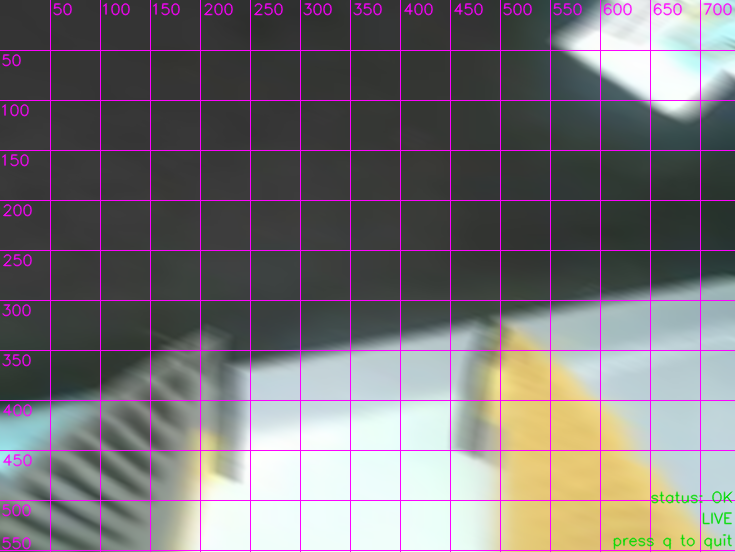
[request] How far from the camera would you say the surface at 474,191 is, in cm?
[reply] 18.8
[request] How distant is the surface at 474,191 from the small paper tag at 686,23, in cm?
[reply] 5.0
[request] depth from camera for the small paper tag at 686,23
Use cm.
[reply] 16.9
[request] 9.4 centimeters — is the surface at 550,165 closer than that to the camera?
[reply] No.
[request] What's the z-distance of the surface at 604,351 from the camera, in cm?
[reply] 19.7
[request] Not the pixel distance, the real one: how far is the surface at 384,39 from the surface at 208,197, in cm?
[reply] 4.8
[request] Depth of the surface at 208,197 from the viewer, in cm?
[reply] 18.4
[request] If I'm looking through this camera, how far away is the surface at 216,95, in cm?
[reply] 17.4
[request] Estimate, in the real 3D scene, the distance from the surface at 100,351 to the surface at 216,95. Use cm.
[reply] 6.4
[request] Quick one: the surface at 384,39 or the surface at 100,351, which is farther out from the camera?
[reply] surface at 100,351
